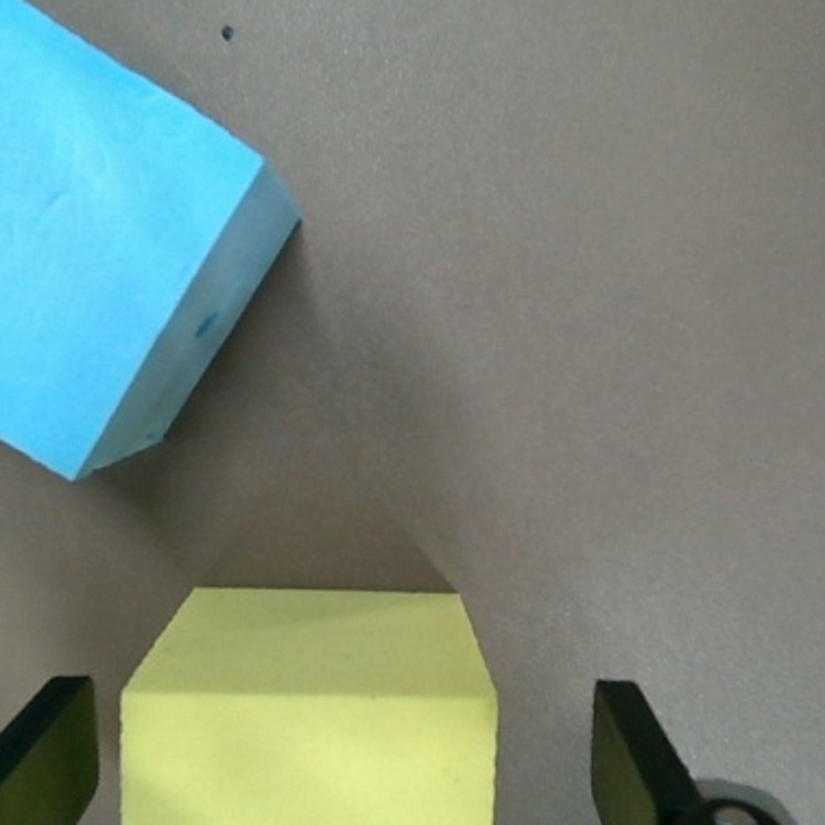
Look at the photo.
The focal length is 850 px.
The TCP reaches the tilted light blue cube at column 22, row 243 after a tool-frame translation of 48 mm to the left, 92 mm up and 25 mm back.
